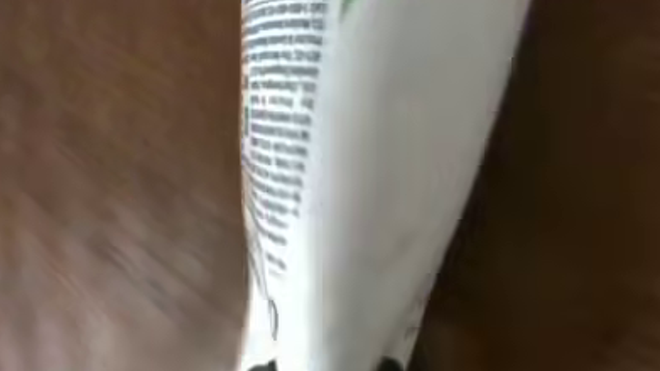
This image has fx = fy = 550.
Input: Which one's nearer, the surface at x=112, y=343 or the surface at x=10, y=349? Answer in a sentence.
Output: The surface at x=112, y=343 is nearer.
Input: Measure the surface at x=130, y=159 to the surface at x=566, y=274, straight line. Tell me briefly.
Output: About 0.124 m, straight-line.
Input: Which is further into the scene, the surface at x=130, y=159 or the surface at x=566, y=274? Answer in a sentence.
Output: The surface at x=130, y=159 is further away.
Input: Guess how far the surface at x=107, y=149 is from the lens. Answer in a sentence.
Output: It's roughly 0.171 m from the lens.
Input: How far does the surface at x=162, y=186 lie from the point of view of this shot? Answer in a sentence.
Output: Its depth is about 0.157 m.
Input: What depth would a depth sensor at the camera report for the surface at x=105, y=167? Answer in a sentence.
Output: It's 0.171 m away.
